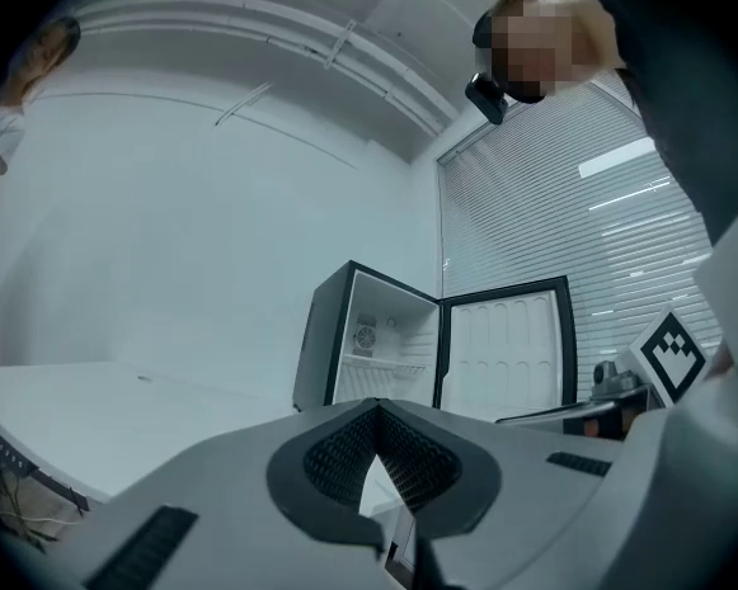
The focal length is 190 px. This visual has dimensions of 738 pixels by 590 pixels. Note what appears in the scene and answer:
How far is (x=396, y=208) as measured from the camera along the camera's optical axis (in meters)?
1.233

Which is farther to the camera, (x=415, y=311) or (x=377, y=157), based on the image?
(x=377, y=157)

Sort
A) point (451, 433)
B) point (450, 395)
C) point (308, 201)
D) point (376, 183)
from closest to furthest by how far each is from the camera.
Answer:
point (451, 433) → point (450, 395) → point (308, 201) → point (376, 183)

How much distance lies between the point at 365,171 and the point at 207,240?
3.376ft

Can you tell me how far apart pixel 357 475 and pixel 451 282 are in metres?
0.858

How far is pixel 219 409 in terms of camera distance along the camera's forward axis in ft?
1.714

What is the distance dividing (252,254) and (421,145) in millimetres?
1657

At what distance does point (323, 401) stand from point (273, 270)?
57.2 centimetres

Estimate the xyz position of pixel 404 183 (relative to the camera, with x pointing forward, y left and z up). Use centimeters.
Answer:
(136.6, -27.1, 87.0)

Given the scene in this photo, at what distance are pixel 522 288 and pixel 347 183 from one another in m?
1.066

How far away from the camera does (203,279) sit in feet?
1.981

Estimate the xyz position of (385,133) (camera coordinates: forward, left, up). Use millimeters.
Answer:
(1471, -142, 1480)

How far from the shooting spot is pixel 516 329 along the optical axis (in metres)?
0.471

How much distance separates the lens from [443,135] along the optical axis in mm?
1207

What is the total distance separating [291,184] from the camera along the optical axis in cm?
88.8

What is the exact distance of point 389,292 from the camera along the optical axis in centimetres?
64.1

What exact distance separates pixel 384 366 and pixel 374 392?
0.117 metres

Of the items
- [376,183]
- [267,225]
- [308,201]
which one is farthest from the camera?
[376,183]

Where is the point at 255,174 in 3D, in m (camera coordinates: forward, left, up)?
(0.799, 0.563, 0.607)

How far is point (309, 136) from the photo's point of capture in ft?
3.373

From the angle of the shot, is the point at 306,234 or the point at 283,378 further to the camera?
the point at 306,234

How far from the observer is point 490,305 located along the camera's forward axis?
0.555 metres
